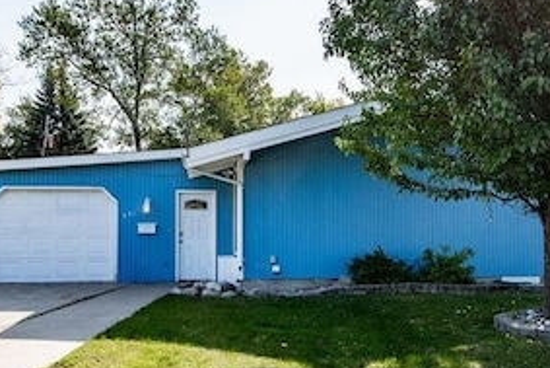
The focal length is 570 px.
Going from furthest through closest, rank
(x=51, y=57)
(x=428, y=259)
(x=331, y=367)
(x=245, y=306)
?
(x=51, y=57), (x=428, y=259), (x=245, y=306), (x=331, y=367)

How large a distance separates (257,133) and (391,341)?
5.07 metres

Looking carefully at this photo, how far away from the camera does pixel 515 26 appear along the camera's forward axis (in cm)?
579

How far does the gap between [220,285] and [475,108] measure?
6512 mm

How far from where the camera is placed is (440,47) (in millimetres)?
5960

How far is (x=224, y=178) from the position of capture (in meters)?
11.1

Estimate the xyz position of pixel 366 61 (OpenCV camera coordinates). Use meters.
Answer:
(1.16, -1.54, 7.26)

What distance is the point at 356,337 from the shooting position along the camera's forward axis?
6.41 metres

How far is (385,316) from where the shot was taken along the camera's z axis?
7750 mm

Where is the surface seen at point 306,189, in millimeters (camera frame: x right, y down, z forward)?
(614, 127, 11142)

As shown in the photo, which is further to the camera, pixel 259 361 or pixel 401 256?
pixel 401 256

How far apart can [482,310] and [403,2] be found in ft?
14.7

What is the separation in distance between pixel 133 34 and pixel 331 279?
758 inches

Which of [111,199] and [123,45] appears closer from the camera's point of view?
[111,199]

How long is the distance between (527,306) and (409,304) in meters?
1.73

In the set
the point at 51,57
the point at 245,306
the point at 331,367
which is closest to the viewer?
the point at 331,367

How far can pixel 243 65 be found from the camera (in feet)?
102

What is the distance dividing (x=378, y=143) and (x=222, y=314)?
423cm

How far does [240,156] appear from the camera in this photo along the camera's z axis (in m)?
10.5

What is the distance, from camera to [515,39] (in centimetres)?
572

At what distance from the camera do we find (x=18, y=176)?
1170cm

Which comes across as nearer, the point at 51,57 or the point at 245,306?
the point at 245,306

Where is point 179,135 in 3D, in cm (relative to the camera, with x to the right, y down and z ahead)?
(-474, -239, 2857)
